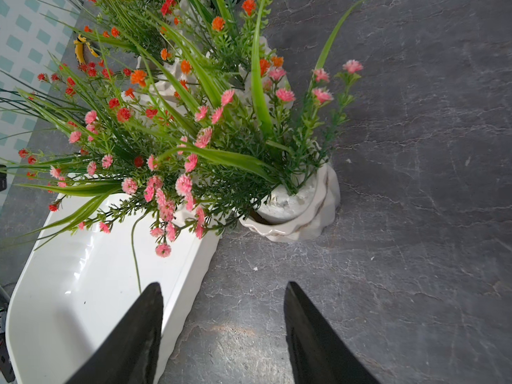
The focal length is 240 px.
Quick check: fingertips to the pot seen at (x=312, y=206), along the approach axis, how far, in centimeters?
about 7.6 cm

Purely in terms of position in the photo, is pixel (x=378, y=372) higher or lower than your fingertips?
lower

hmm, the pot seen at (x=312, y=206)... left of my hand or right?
right

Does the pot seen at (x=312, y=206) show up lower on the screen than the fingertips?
no

